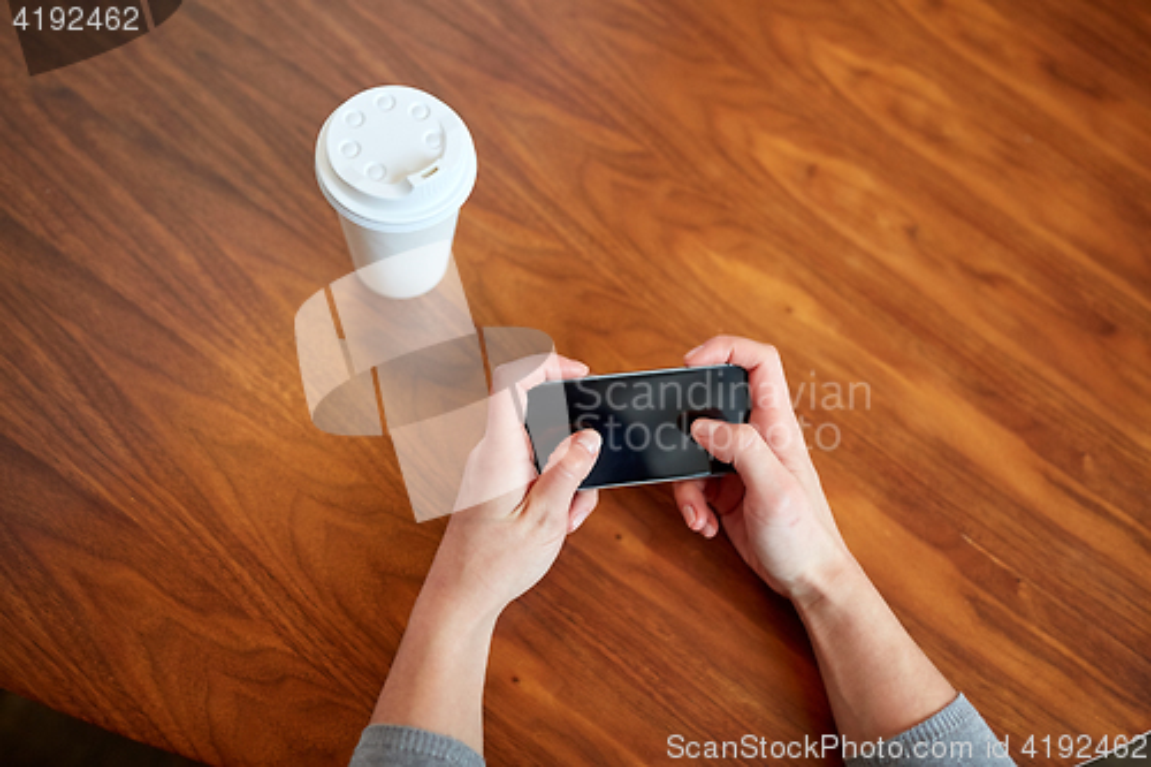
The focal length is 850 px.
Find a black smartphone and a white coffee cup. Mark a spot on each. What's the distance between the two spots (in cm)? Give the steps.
Black smartphone: at (638, 420), depth ≈ 53.4 cm
White coffee cup: at (397, 185), depth ≈ 45.3 cm
Offset in the image plane ≈ 18.6 cm
Depth offset = 53.4 − 45.3 = 8.1 cm
Total distance = √(offset in the image plane² + depth offset²) = √(18.6² + 8.1²) = 20.3 cm
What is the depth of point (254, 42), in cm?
63.6
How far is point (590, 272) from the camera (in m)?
0.614
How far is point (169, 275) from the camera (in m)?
0.582
